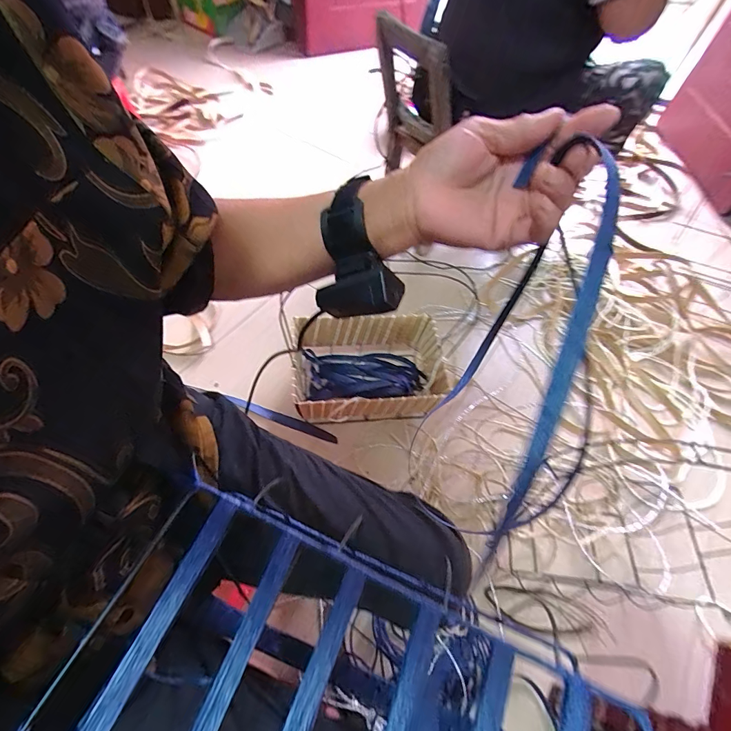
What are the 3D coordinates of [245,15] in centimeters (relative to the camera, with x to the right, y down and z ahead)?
(-63.7, -186.5, 205.1)

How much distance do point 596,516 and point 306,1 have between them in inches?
96.57

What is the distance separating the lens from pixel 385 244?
29.4 centimetres

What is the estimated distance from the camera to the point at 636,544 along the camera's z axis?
0.80 metres

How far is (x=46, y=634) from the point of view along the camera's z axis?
22.9 cm

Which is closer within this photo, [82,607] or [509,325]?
[82,607]

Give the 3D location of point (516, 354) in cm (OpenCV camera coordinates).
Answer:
(41.3, -2.9, 105.0)

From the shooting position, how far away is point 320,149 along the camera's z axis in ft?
5.29

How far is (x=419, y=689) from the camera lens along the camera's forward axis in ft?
0.69

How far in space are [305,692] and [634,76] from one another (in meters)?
1.34

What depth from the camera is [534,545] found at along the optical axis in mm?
787

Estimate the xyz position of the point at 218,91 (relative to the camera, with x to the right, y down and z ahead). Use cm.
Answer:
(-66.2, -123.3, 173.1)

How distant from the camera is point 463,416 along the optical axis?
35.15 inches

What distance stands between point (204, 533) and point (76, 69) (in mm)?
245

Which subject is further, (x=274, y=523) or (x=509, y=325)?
(x=509, y=325)

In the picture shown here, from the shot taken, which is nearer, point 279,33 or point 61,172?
point 61,172

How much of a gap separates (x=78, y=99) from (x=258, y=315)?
0.89m

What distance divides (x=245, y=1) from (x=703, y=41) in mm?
2180

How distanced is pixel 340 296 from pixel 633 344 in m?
1.10

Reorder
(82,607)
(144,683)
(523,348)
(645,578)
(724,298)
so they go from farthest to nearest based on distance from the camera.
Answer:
1. (724,298)
2. (523,348)
3. (645,578)
4. (144,683)
5. (82,607)

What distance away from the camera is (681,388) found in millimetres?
1027

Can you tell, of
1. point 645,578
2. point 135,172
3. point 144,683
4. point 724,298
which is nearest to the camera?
point 135,172

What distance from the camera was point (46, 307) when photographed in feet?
0.59
